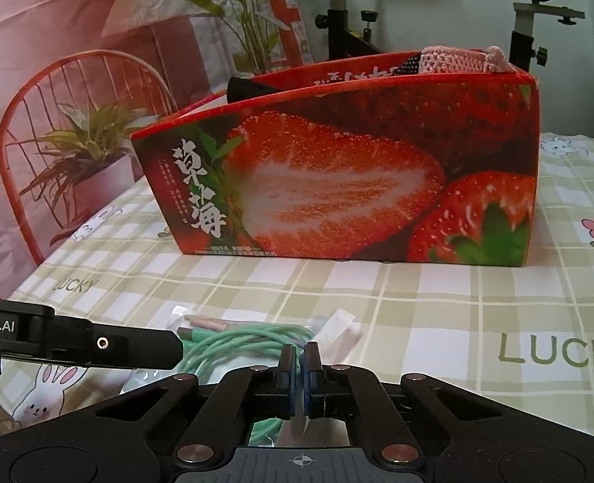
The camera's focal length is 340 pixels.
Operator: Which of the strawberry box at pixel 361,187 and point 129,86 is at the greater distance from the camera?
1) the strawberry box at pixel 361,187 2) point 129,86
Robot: 2) point 129,86
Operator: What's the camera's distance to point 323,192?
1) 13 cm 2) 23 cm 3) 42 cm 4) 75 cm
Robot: 2) 23 cm
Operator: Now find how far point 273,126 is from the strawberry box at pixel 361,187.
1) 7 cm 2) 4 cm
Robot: 1) 7 cm
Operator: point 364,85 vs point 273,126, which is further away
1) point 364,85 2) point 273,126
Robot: 2) point 273,126
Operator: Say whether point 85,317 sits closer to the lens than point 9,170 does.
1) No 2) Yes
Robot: 2) Yes
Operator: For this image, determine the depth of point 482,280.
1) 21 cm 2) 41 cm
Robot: 1) 21 cm
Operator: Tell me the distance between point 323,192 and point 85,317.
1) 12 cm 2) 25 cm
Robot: 2) 25 cm
